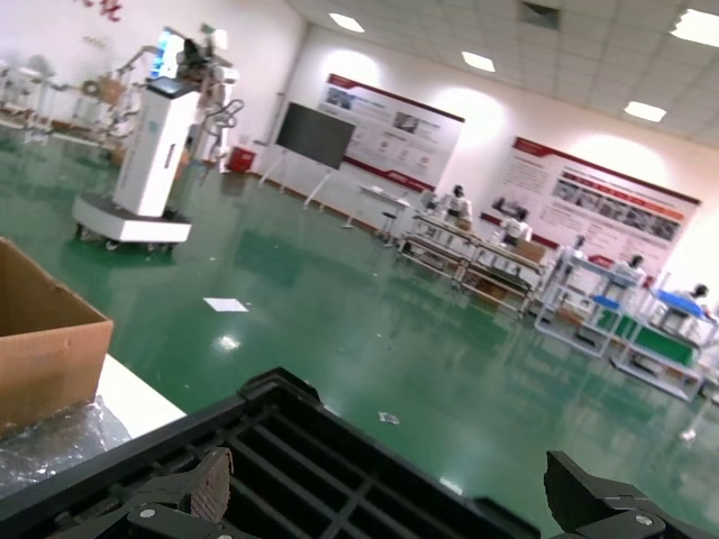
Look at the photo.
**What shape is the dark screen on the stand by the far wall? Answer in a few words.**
A rectangle

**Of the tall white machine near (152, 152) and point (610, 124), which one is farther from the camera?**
Point (610, 124).

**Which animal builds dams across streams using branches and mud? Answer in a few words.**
The beaver

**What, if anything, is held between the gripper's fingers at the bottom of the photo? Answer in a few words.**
Nothing, the gripper is open

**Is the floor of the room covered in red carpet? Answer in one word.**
No

